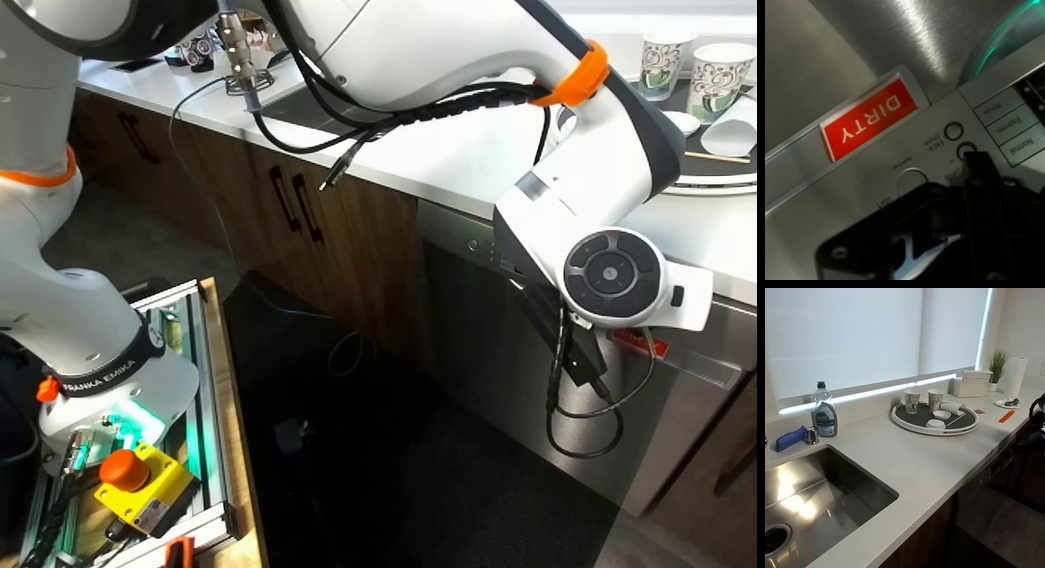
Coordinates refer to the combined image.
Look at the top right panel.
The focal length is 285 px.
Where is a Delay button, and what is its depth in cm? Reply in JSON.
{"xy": [964, 147], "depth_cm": 18.1}
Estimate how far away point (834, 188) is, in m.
0.203
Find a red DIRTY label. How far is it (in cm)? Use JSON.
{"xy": [868, 120], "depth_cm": 22.1}
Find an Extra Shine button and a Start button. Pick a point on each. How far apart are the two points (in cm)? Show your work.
Extra Shine button: at (953, 130), depth: about 18.6 cm
Start button: at (910, 181), depth: about 18.5 cm
Offset in the image plane: about 4.3 cm
Depth offset = 18.6 - 18.5 = 0.1 cm
Straight-line distance = sqrt(offset in the image plane^2 + depth offset^2) = sqrt(4.3^2 + 0.1^2) = 4.3 cm
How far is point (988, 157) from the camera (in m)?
0.159
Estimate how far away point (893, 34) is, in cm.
25.7
